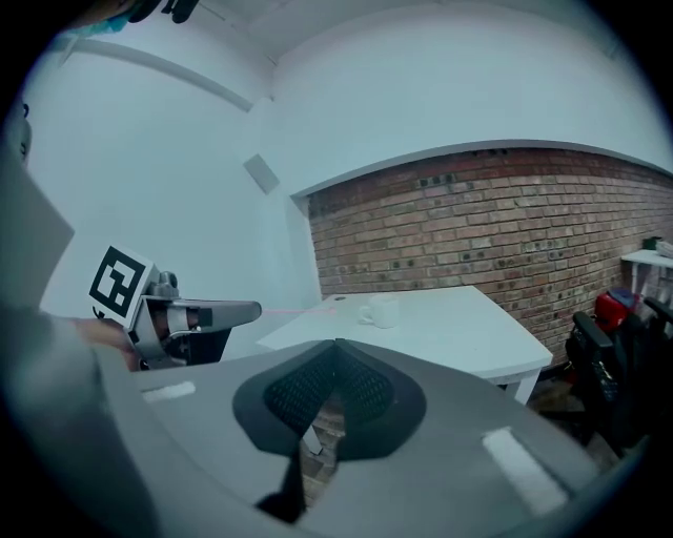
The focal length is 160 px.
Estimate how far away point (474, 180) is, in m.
0.602
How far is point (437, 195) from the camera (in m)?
0.704
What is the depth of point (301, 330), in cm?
57.6
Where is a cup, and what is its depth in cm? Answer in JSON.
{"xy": [382, 312], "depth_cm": 47.6}
